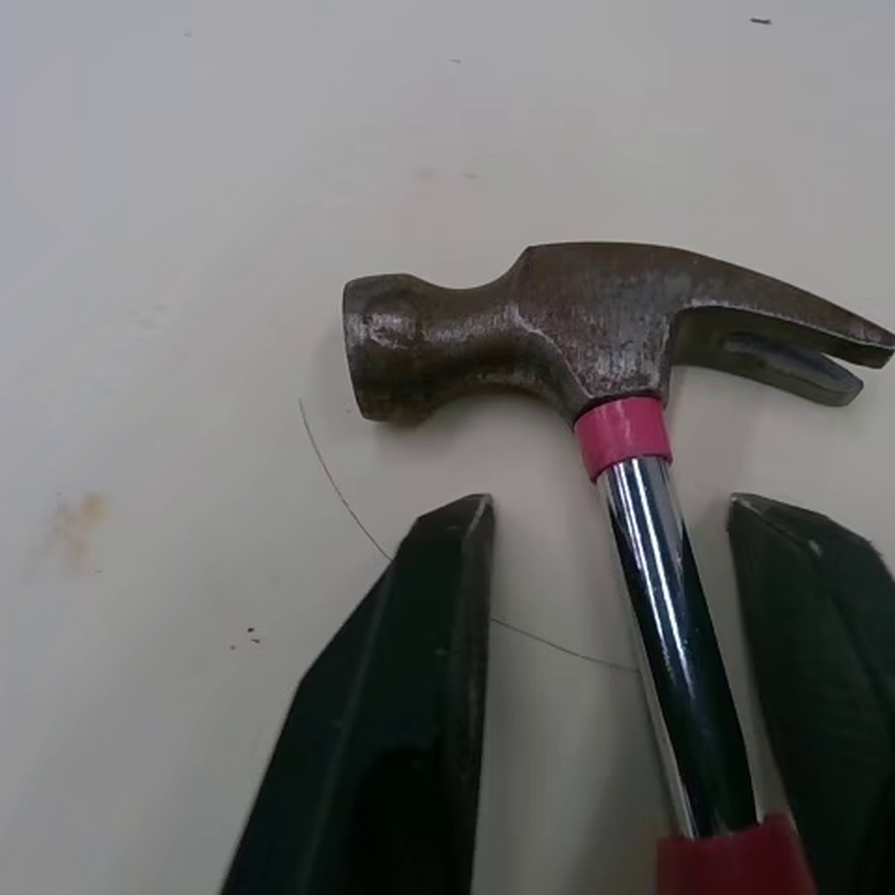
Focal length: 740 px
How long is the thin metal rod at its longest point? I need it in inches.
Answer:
1.7 inches
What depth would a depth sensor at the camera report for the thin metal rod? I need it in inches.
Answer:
3.2 inches
